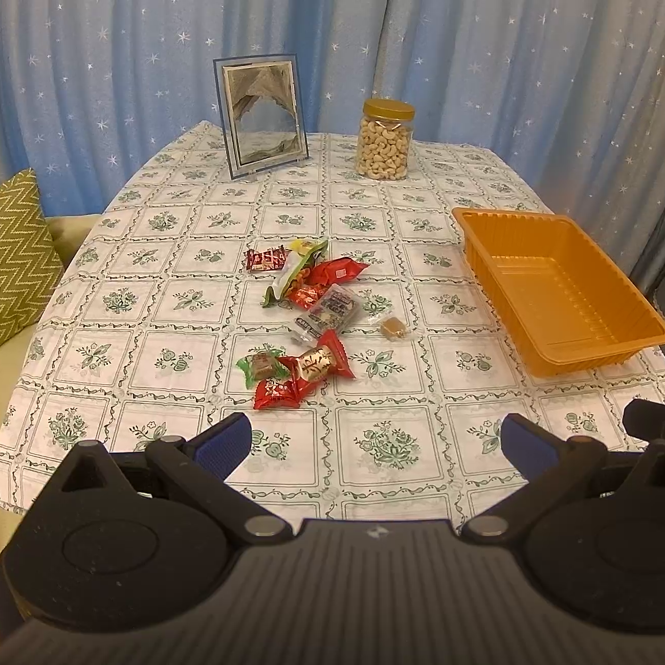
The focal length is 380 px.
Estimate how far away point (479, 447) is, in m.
0.309
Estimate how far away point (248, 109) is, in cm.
55.0
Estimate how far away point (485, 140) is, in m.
0.903
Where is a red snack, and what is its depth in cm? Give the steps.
Position in the image: (336, 271)
Opposite edges: (307, 277), (368, 264)
Span in the image = √((368 - 307)² + (277 - 264)²) = 62 px
Physical span ≈ 7.1 cm
Distance = focal length × physical span / span in the image = 380 × 7.1 / 62 = 43.5 cm
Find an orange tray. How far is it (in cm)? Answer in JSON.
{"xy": [570, 310], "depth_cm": 46.1}
